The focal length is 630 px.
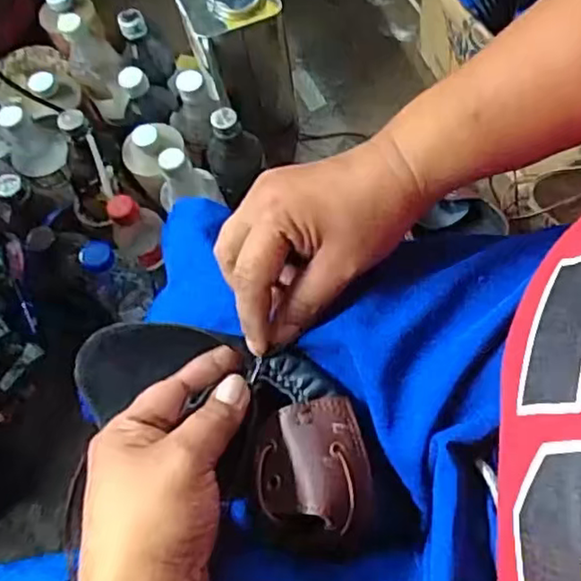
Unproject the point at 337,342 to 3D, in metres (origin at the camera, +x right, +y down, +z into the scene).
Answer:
(0.026, 0.027, 0.337)

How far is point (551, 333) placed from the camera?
0.241 meters

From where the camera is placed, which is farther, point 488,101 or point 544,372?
point 488,101

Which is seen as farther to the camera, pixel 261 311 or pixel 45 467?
pixel 45 467

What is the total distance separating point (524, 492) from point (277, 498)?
13.8cm

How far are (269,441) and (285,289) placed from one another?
0.266 ft

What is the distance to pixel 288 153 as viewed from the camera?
3.035 ft

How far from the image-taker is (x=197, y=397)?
0.326m

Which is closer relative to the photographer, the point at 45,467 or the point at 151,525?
the point at 151,525

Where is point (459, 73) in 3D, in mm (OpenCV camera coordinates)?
(89, -114, 318)

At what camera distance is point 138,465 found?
28.4 cm

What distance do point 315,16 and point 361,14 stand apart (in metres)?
0.084

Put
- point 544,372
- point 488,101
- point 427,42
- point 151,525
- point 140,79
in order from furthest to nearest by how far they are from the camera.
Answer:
point 427,42 > point 140,79 > point 488,101 > point 151,525 > point 544,372

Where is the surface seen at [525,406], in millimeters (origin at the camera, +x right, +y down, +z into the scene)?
(91, 45, 239)

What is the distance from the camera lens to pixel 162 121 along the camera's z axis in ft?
2.667

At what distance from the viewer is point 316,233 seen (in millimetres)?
318

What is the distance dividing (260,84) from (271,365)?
65.1cm

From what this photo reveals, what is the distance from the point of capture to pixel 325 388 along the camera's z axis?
34.1 centimetres

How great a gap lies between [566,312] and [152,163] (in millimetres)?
618

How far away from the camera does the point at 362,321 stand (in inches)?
13.32

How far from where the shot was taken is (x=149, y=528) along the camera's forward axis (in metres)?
0.261

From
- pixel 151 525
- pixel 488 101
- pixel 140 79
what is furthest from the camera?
pixel 140 79

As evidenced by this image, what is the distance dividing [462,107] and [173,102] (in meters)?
0.582
